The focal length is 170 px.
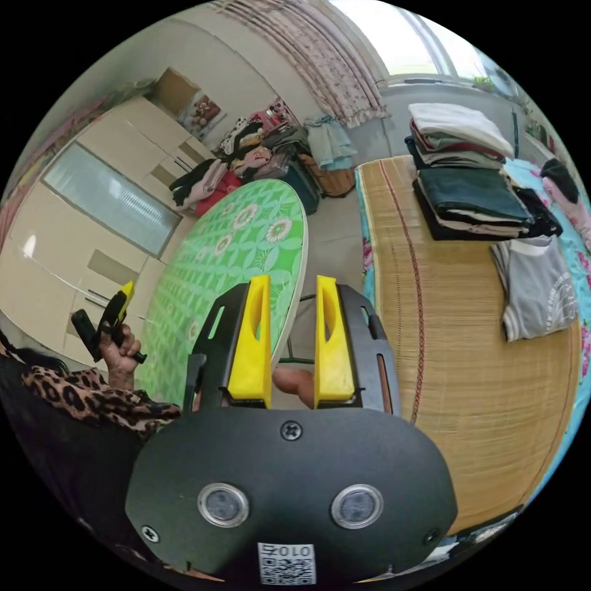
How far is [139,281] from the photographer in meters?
1.137

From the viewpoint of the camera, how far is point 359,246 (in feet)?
4.779

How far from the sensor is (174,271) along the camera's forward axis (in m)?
0.899

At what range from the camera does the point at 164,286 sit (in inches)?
36.79

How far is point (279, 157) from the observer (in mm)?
1425

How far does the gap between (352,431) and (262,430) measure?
2.8 centimetres

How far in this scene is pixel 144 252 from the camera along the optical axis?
1.164 m

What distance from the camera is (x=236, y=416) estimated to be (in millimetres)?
47

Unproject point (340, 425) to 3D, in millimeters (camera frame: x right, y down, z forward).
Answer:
(15, 41, 45)

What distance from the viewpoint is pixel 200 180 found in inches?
47.35

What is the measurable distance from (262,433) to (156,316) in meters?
1.136

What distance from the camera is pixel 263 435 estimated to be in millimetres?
43

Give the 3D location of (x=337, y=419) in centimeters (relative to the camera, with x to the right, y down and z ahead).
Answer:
(1.4, 4.0, 4.7)

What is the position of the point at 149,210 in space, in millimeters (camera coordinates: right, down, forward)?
(-1347, -799, 1164)
